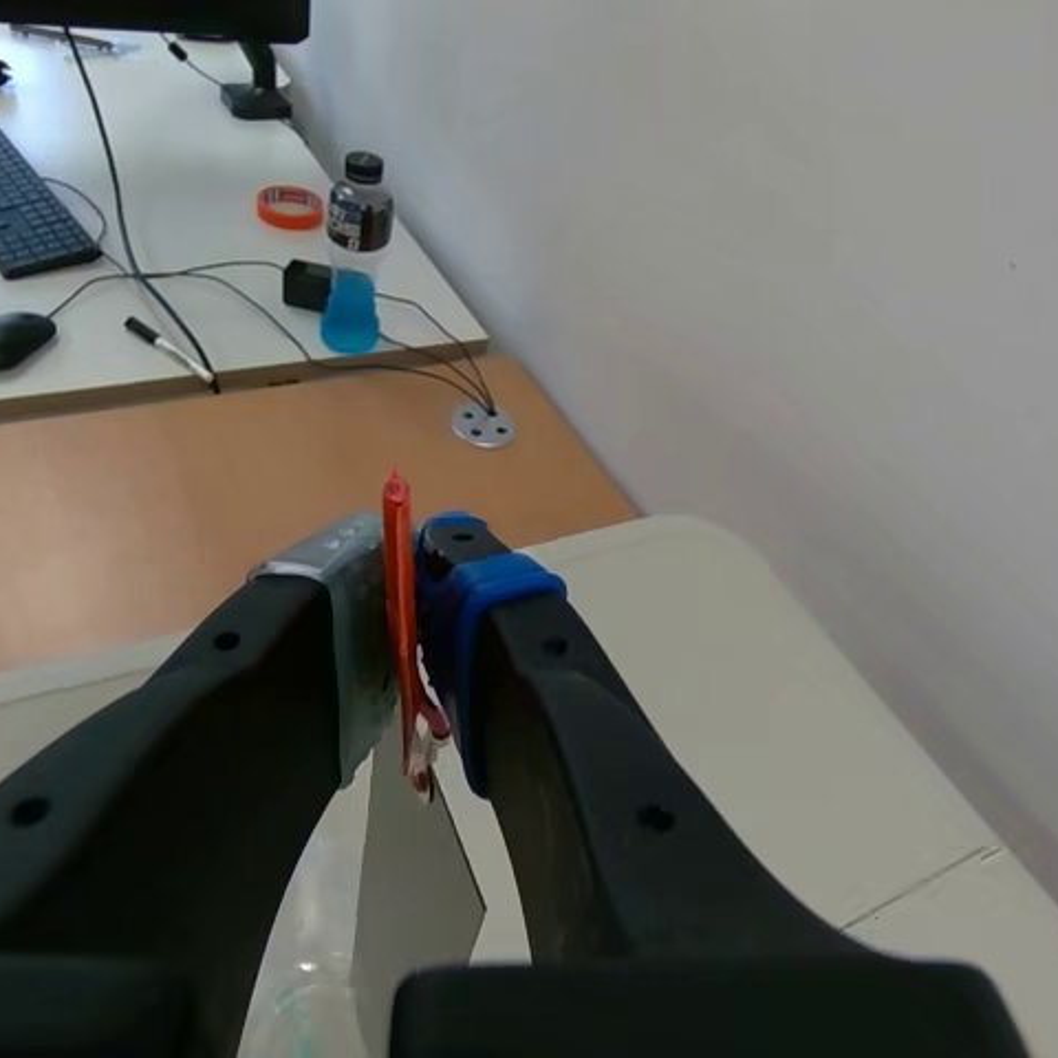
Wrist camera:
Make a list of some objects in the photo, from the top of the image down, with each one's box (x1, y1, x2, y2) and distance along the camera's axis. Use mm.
clear plastic bottle: [322, 152, 395, 355]; 881 mm
black power adapter: [282, 260, 333, 313]; 1016 mm

